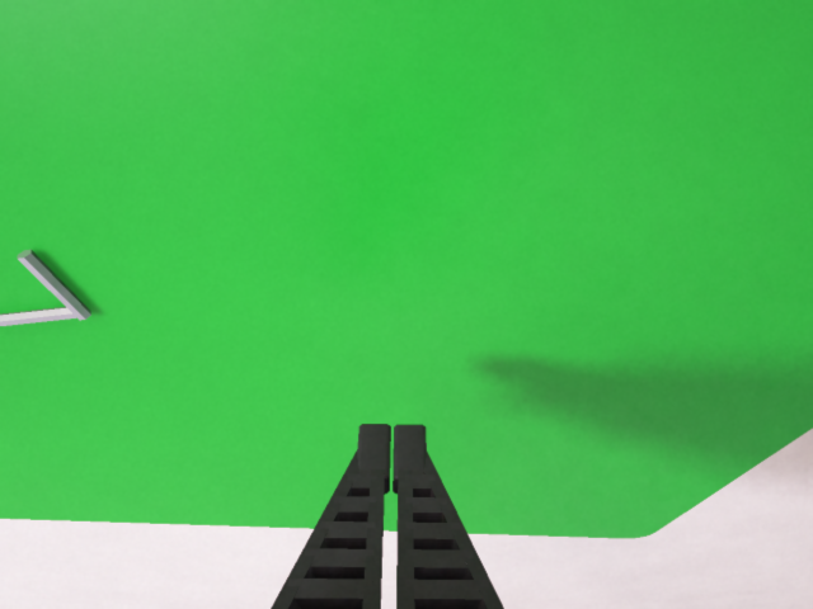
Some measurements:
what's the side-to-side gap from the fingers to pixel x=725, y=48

6.2cm to the right, approximately.

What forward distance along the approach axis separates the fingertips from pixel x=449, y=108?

Looks like 3.1cm.

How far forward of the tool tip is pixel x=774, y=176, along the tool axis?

Approx. 3.1cm.

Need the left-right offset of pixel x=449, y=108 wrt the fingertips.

It's 1.2cm to the right.

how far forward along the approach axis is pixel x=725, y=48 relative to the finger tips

Looks like 3.1cm.

